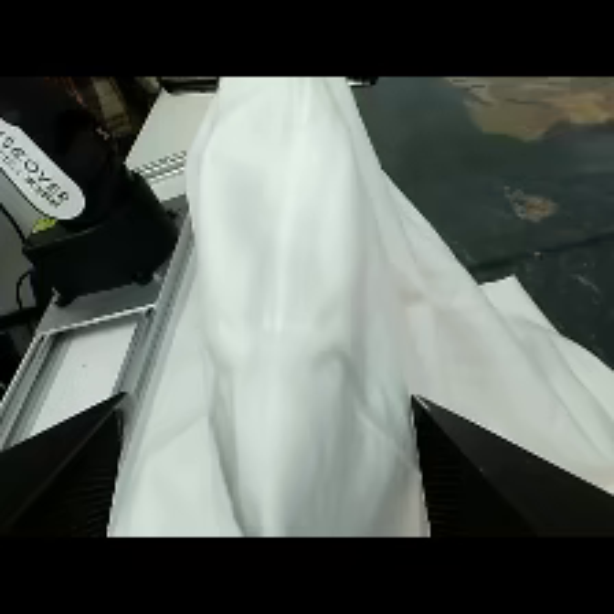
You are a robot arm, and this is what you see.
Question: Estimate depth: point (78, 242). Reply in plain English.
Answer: Point (78, 242) is at a depth of 24.4 in.

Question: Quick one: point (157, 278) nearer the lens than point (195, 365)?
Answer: No

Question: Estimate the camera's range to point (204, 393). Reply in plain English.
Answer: The depth of point (204, 393) is 20.7 in.

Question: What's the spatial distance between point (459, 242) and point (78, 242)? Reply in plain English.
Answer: Going straight from point (459, 242) to point (78, 242) covers 14.2 in.

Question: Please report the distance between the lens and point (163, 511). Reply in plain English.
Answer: The depth at point (163, 511) is 17.6 in.

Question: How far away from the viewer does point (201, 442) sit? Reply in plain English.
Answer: The camera sees point (201, 442) at a depth of 18.9 in.

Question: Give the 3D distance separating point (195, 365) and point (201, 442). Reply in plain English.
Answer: Point (195, 365) and point (201, 442) are 3.7 in apart.

